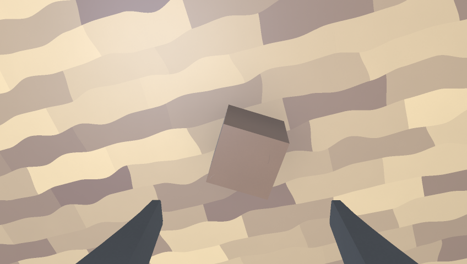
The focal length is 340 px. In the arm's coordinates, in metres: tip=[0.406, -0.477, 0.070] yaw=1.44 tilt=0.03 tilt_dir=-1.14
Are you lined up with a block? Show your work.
Block: pixel (248, 152)
Going straight down, the gripper lands at: (248, 145)
Gap right in the picture ≈ 0.001 m
Gap up in the picture ≈ -0.005 m
Picture right, in the arm's axes = (cos(yaw), sin(yaw)) = (cos(1.44), sin(1.44)) = (0.130, 0.991)
Picture up, in the arm's axes = (-sin(yaw), cos(yaw)) = (-0.991, 0.130)
Move = gap right · picture right + gap up · picture up = 0.001 · (0.130, 0.991) + (-0.005) · (-0.991, 0.130) = (0.005, 0.000) m
Goal = tip + move = (0.406, -0.477) + (0.005, 0.000) = (0.411, -0.477) m
Distance to move = √(0.005² + 0.000²) = 0.005 m
Lined up (within 0.02 m)? 0.005 < 0.02, so yes
